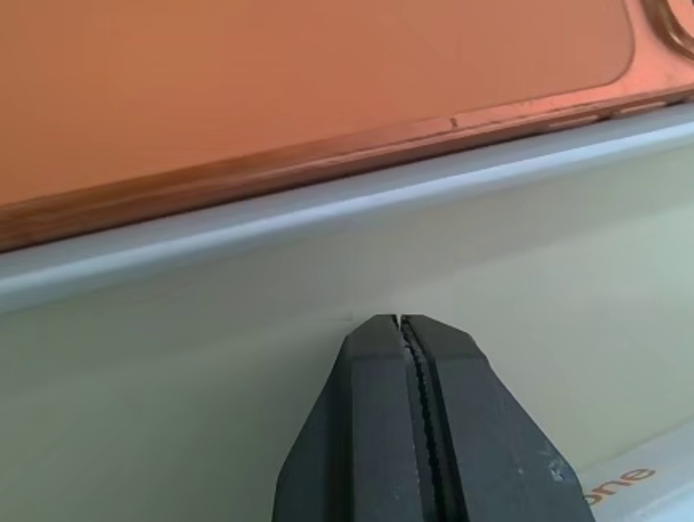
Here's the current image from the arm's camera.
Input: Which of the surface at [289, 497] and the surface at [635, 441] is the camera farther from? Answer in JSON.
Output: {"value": "surface at [635, 441]"}
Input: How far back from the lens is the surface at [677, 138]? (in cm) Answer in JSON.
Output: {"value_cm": 11.8}
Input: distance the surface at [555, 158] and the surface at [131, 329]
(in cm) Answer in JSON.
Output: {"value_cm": 7.4}
